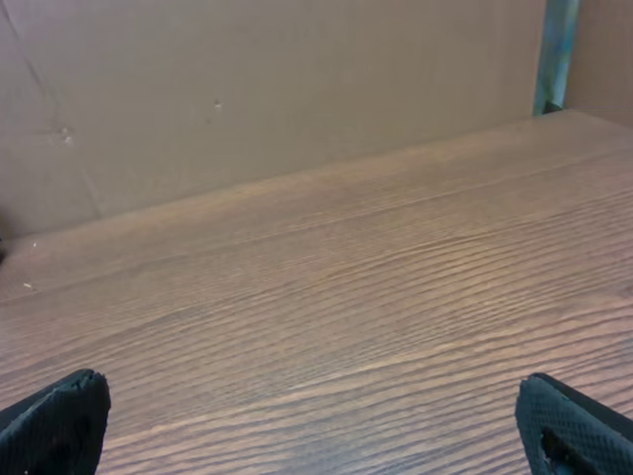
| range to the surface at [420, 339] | 31.8 centimeters |
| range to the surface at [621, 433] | 6.5 centimeters |
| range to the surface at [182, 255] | 47.3 centimeters |
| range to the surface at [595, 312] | 31.5 centimeters |
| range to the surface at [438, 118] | 63.5 centimeters |
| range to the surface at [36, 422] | 7.1 centimeters |
